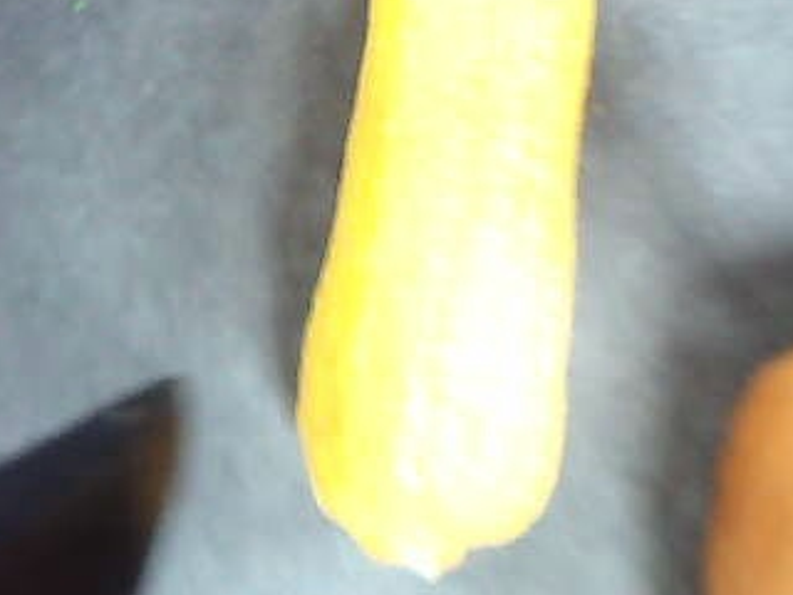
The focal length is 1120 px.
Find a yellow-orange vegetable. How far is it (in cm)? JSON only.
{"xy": [454, 182], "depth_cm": 17.7}
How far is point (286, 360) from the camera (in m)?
0.207
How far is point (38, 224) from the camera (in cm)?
20.0
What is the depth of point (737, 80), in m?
0.227
